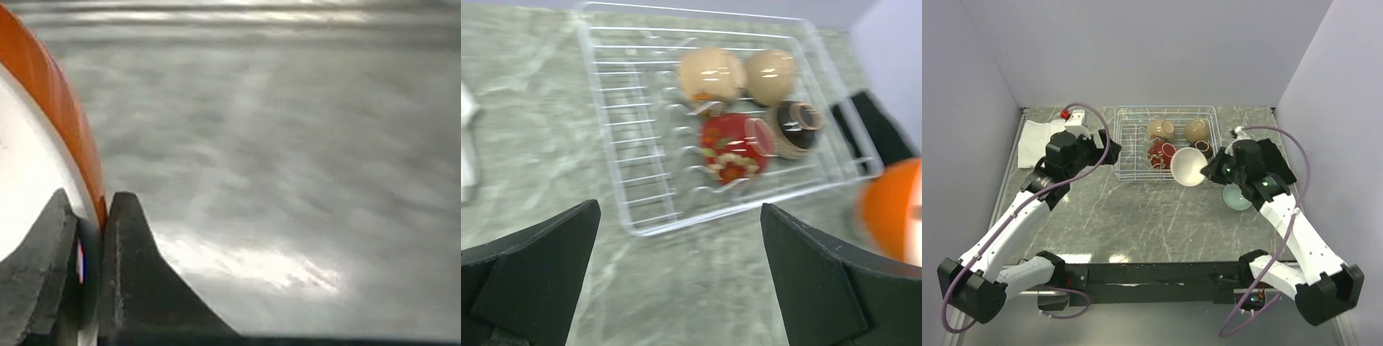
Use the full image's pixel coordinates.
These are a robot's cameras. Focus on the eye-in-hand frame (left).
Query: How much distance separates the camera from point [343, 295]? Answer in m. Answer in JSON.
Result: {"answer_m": 0.339}
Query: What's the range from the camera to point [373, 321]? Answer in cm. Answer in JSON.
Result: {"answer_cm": 33.5}
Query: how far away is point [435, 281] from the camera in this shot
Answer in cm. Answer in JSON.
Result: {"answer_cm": 32.4}
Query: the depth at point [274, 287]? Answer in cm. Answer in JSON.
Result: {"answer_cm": 35.1}
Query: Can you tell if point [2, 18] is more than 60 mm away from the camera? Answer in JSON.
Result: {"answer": true}
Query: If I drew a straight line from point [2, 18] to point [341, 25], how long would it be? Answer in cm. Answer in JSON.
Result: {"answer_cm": 22.9}
